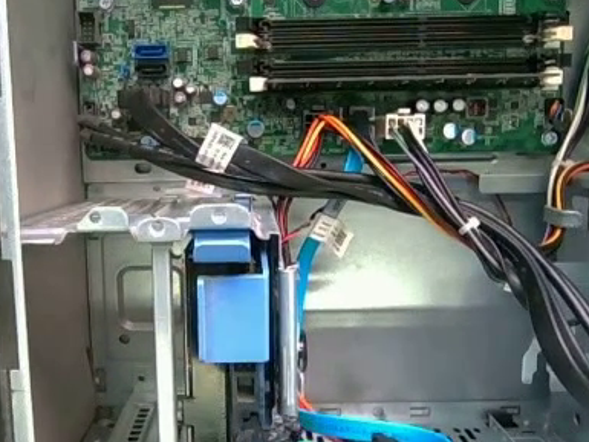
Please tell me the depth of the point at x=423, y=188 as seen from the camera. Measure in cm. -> 27.0
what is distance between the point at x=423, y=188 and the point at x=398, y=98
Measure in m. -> 0.060
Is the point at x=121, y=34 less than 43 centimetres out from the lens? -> Yes.
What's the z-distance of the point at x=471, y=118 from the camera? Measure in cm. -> 31.5
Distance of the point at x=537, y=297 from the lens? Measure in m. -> 0.246
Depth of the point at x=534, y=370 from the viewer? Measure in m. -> 0.291
